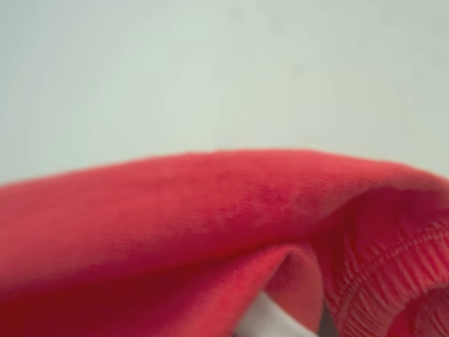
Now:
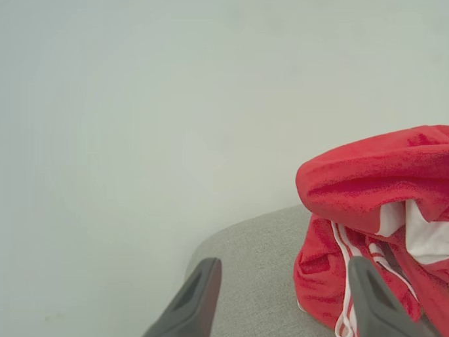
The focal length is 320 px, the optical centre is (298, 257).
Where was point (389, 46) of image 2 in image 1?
[445, 168]
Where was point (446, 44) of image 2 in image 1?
out of view
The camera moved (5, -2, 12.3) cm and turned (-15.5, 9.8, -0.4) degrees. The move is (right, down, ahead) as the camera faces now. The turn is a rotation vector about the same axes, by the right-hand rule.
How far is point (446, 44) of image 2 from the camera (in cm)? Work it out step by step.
In image 1: out of view, so can't triangulate
Estimated depth ~ 51.3 cm
